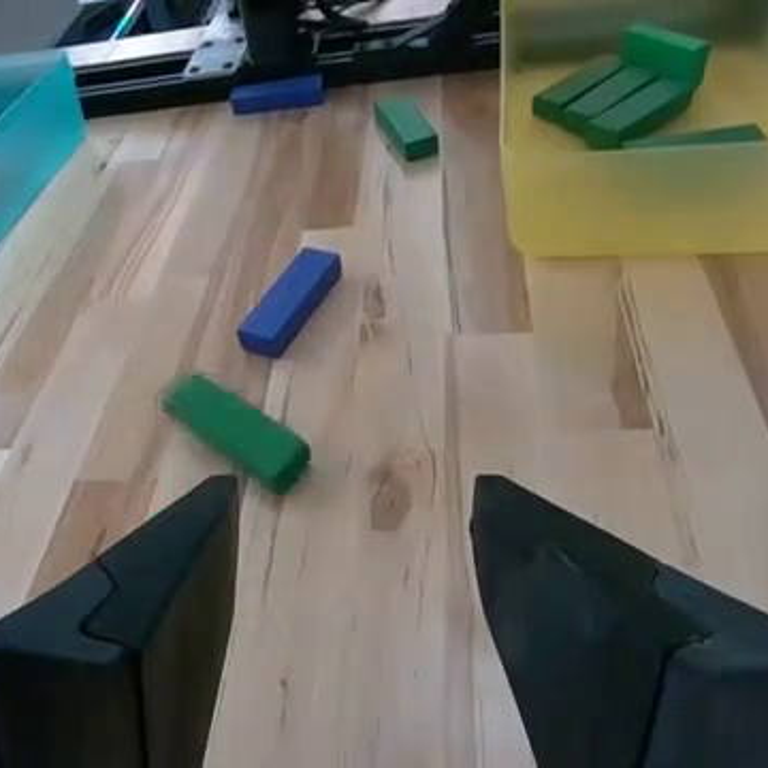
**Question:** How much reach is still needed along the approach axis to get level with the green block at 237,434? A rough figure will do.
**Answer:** 20 centimetres.

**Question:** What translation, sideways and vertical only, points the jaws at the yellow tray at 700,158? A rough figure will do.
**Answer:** 18 centimetres to the right, 5 centimetres up.

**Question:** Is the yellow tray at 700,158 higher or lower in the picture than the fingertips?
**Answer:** Higher.

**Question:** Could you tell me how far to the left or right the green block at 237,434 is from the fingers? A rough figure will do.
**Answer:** 4 centimetres to the left.

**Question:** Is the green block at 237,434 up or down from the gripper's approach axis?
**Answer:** Down.

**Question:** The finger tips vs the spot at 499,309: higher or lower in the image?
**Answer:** Lower.

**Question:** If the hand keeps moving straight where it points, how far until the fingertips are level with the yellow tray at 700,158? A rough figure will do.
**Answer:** 24 centimetres.

